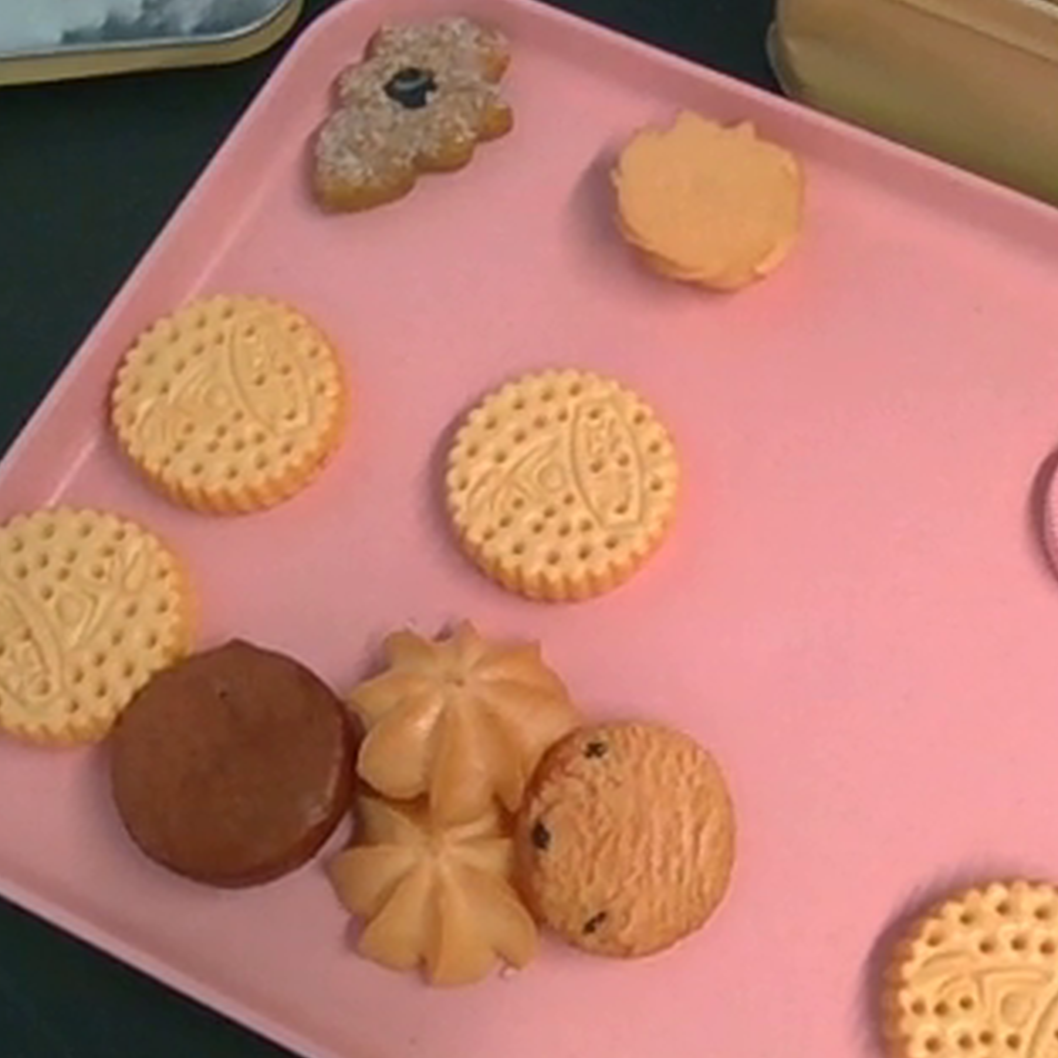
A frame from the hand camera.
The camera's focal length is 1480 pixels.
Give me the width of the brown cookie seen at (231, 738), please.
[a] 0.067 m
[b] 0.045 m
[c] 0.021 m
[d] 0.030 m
[b] 0.045 m
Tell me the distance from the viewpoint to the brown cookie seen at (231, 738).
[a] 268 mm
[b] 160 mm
[a] 268 mm
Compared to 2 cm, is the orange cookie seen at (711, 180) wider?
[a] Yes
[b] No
[a] Yes
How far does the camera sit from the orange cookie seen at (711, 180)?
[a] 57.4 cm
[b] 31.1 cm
[b] 31.1 cm
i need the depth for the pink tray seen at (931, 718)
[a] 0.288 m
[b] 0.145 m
[a] 0.288 m
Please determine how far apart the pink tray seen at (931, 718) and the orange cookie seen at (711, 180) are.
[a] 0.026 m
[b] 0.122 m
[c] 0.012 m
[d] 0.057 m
[b] 0.122 m
